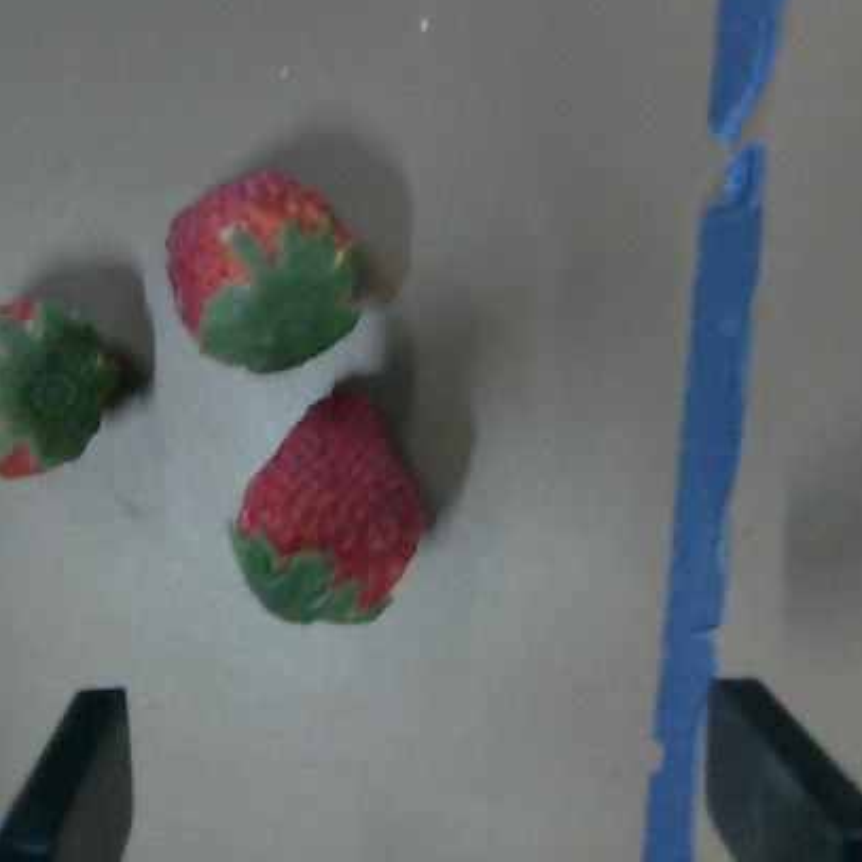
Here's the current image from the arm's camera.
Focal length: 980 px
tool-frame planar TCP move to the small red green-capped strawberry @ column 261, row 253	0.02 metres left, then 0.07 metres up
